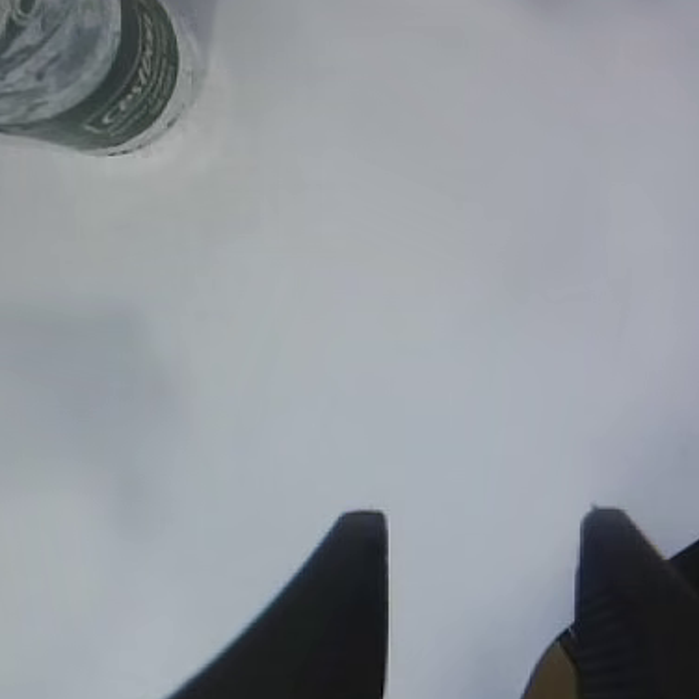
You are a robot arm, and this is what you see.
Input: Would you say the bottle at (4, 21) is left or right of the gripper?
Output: Left
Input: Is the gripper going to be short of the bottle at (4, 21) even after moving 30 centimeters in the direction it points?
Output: No
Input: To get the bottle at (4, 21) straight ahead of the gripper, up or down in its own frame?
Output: Up
